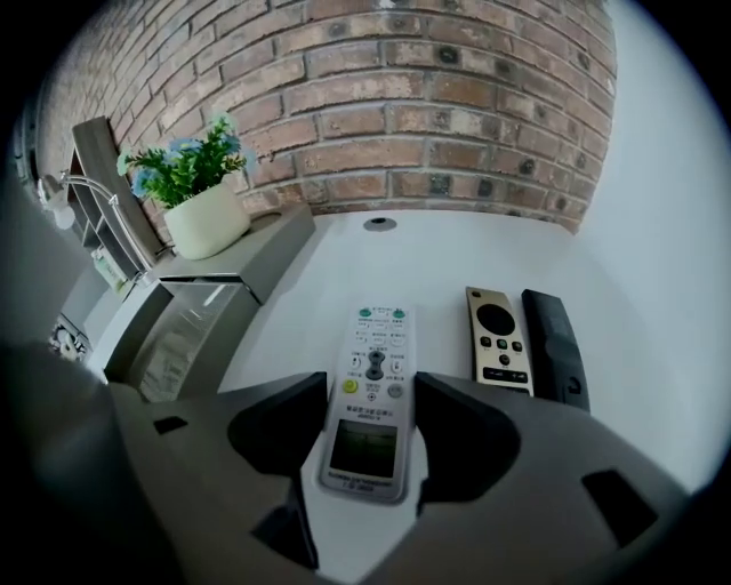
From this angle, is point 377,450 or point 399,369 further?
point 399,369

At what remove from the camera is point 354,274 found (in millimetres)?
208

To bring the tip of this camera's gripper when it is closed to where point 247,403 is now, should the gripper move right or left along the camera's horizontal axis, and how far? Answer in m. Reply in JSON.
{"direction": "left", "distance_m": 0.038}

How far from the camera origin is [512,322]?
12.3 centimetres

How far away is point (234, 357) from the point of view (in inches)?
5.54

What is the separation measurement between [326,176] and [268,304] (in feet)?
0.876

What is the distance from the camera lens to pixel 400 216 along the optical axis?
31.2cm

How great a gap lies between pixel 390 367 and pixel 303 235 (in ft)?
0.800

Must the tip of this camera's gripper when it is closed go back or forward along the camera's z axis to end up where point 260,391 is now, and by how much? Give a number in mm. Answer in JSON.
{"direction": "back", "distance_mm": 46}

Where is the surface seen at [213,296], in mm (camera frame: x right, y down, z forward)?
(-166, 5, 148)

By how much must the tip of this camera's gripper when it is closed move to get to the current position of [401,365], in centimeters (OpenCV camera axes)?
(2.7, -0.8, -0.6)

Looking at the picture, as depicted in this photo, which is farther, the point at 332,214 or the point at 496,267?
the point at 332,214

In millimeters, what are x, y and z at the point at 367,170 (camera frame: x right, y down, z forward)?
(-3, -227, 287)

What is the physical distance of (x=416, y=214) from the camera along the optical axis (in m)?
0.317

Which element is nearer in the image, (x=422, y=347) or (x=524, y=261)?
(x=422, y=347)

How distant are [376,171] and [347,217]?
0.104 meters

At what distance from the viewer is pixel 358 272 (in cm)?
21.0

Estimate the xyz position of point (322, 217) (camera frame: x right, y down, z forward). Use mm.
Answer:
(-98, -157, 344)

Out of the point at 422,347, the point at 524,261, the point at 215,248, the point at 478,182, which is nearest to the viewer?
the point at 422,347

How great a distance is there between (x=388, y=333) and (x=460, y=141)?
35.2cm

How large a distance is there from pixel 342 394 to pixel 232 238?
23.7 centimetres

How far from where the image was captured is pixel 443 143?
23.7 cm

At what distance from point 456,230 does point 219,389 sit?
1.235 feet

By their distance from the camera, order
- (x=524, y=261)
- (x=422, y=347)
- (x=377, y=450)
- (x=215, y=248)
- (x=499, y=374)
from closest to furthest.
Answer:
(x=377, y=450) < (x=499, y=374) < (x=422, y=347) < (x=215, y=248) < (x=524, y=261)

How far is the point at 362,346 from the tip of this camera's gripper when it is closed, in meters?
0.018

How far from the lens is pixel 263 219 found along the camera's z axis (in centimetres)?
24.5

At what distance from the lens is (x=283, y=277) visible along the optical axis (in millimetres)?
218
